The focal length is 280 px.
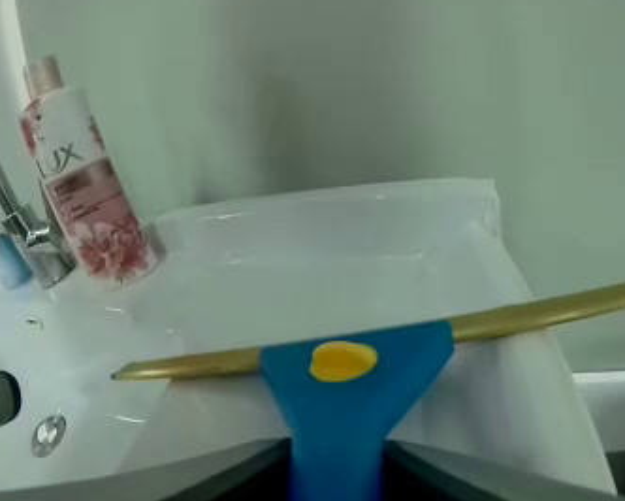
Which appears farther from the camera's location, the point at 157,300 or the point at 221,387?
the point at 157,300

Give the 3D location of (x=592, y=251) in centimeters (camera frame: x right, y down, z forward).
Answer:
(37.2, -1.7, 28.3)

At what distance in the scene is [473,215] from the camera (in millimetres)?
199

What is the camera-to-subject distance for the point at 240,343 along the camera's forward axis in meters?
0.185

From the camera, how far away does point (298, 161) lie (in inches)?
14.21

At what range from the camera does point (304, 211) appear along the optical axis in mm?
242

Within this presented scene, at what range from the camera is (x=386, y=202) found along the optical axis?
0.724ft

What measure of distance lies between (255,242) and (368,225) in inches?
3.99

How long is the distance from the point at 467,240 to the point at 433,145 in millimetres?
155

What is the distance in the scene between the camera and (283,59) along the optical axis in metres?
0.310

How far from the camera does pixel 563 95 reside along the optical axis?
0.754ft

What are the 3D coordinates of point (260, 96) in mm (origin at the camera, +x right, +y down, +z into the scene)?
(-64, -187, 337)

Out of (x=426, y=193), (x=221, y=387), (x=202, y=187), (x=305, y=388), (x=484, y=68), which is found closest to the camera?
(x=305, y=388)

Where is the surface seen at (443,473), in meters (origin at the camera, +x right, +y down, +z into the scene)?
(0.034, 0.059, 0.056)

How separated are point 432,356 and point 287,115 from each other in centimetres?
32.4

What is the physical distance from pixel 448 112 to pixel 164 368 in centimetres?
34.6

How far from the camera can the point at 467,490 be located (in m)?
0.046

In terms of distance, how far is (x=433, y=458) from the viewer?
66 mm

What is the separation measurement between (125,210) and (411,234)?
24.9 cm

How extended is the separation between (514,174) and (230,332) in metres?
0.340

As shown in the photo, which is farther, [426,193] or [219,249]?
[219,249]

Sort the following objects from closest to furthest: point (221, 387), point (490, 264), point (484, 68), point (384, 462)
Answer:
point (384, 462) → point (221, 387) → point (490, 264) → point (484, 68)
